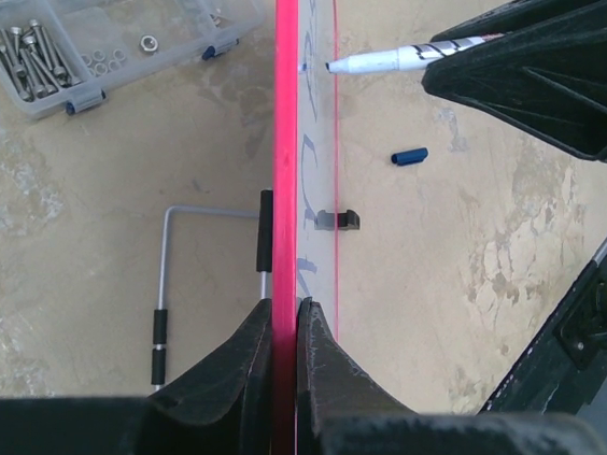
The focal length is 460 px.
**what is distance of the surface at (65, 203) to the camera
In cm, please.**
33.9 cm

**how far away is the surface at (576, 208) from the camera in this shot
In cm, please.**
60.4 cm

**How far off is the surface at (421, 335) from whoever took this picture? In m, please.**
0.471 m

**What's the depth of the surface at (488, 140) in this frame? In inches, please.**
21.2 in

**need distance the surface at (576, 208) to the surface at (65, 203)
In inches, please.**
23.6 in

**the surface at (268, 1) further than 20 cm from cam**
yes

